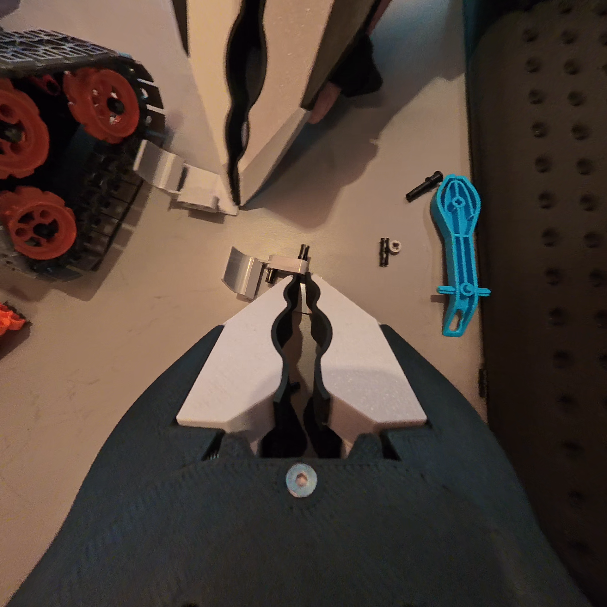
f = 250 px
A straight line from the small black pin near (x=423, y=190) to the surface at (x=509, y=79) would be 8.0cm long.
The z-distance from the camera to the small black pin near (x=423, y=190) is 16.0cm.
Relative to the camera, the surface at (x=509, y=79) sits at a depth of 15.2cm.
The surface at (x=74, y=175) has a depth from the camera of 15.7cm.
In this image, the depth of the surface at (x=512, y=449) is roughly 13.1cm.
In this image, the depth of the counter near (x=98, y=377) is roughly 14.7cm.
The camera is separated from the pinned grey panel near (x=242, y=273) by 14.4cm.
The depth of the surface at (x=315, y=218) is 16.1cm.
